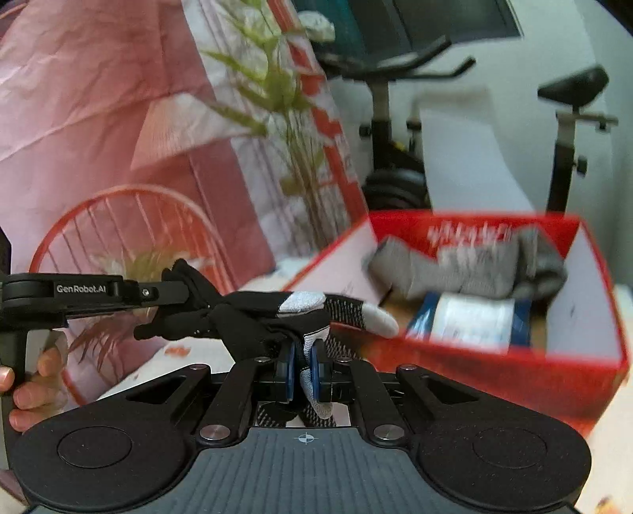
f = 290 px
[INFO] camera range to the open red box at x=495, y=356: 14.3 centimeters
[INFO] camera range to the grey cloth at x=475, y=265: 33.9 centimeters
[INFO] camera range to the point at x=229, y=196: 59.3 centimeters
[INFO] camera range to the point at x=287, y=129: 67.5 centimeters
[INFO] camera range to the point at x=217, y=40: 49.3 centimeters
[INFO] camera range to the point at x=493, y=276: 30.0 centimeters
